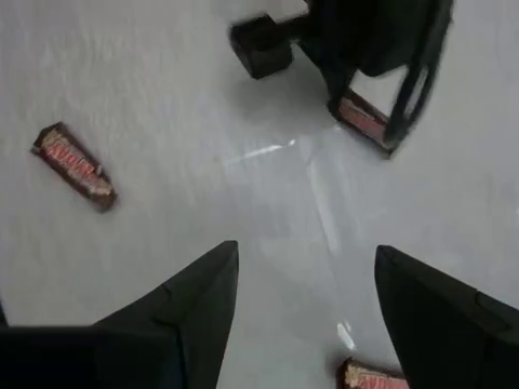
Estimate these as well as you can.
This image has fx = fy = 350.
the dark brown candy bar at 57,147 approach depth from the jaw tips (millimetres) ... 203
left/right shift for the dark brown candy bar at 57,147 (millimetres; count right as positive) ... -202
